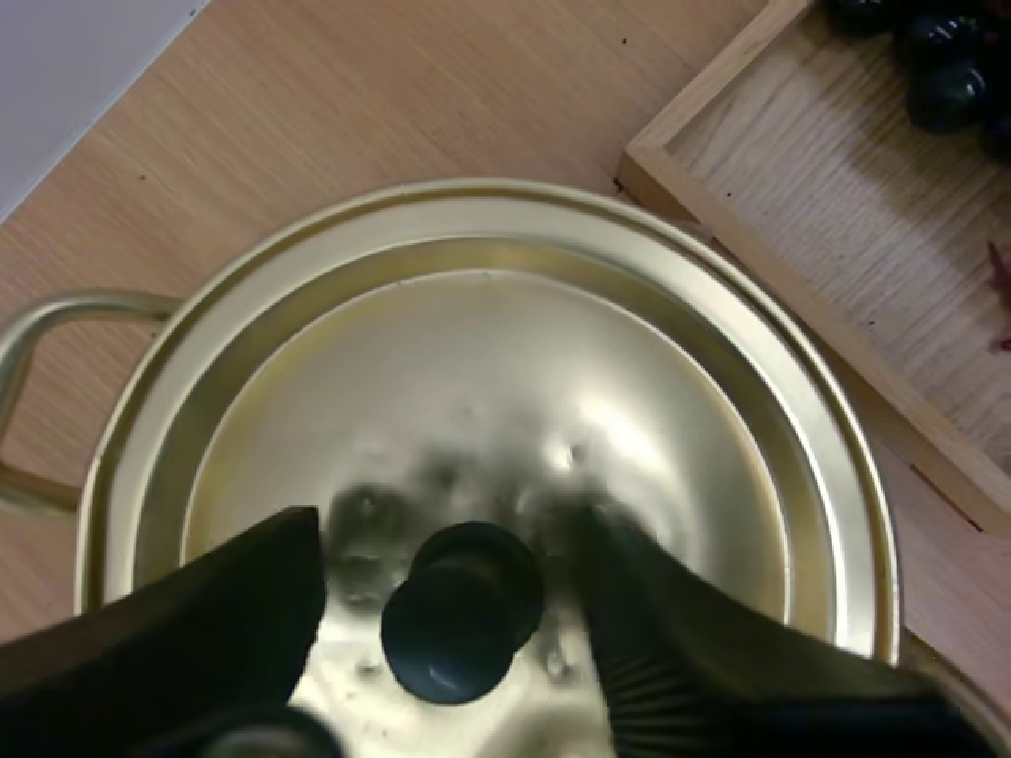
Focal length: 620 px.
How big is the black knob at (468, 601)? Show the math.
True size ≈ 3.3 cm
Opposite edges: (409, 691), (512, 536)
Size in the image = √((512 - 409)² + (691 - 536)²) = 186 px
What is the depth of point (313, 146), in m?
0.210
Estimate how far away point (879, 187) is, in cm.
18.6
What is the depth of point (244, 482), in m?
0.136
